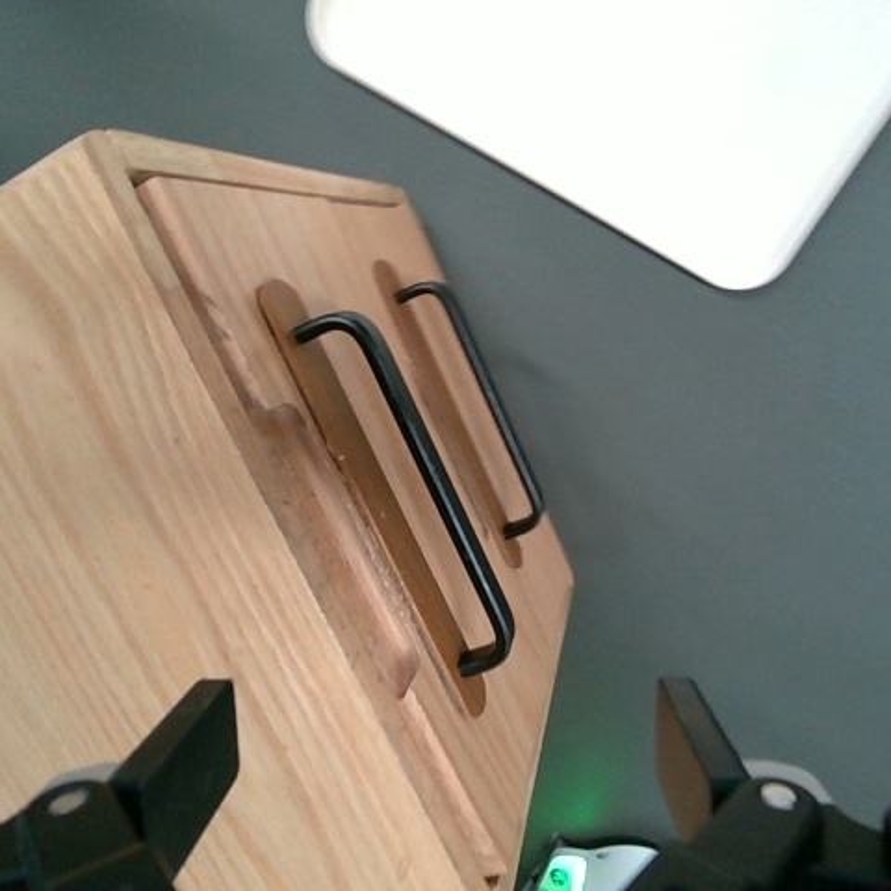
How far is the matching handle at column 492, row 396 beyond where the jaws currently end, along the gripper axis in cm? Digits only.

30.4

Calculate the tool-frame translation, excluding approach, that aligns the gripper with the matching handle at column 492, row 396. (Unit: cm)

right: 1.4, up: 4.6

